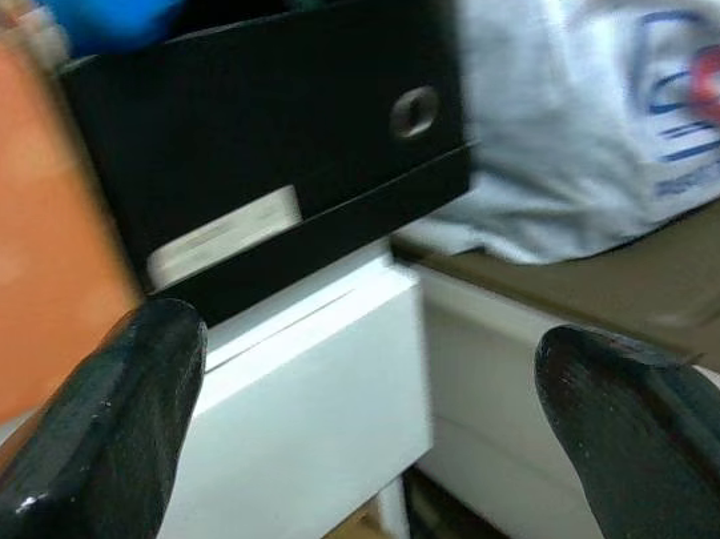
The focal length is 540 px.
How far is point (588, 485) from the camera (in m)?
0.086
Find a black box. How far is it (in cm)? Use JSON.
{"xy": [328, 109], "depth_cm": 25.6}
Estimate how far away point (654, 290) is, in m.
0.345
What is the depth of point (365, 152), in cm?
28.0
